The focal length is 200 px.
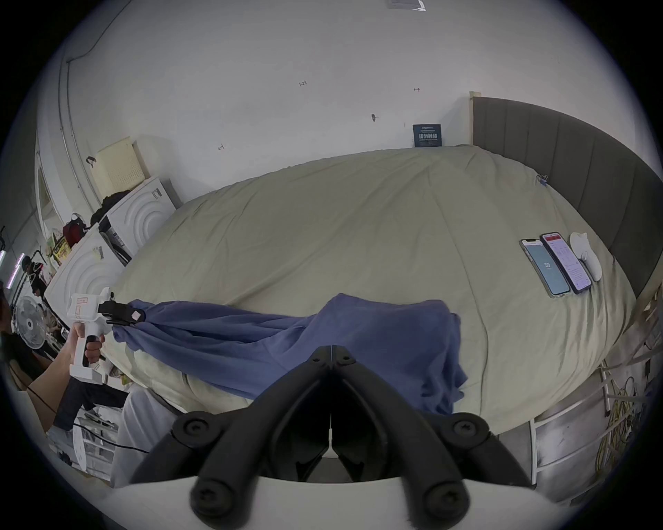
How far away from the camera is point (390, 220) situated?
41.3cm

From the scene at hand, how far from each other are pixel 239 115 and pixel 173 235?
0.813 m

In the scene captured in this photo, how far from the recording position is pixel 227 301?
0.350 metres

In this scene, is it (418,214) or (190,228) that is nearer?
(418,214)

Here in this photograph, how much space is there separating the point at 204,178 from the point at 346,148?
3.467 ft

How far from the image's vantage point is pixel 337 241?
0.402 metres

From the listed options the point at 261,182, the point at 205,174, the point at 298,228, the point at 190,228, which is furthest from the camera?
the point at 205,174

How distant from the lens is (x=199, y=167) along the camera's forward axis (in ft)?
3.679

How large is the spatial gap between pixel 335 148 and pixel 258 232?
82.6cm

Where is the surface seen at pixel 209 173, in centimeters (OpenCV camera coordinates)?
(-89.8, -67.4, 115.5)

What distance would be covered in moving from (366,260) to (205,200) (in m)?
1.125

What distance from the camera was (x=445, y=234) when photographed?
13.67 inches

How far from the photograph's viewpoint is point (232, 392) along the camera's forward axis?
227 millimetres

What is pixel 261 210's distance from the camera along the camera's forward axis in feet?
2.014

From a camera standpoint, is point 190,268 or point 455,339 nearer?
point 455,339

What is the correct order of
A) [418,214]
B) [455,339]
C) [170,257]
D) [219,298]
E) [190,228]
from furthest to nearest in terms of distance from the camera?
[190,228] → [170,257] → [418,214] → [219,298] → [455,339]

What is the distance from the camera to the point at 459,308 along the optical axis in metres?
0.239

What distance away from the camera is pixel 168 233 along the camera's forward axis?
0.785 m

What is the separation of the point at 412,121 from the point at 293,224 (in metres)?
0.978

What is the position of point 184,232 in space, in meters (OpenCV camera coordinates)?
(-0.647, -0.145, 0.699)

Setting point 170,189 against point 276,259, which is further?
point 170,189

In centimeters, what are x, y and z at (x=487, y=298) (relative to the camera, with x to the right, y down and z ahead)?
(23.6, 5.1, 23.4)

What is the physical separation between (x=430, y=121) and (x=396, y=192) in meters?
0.812
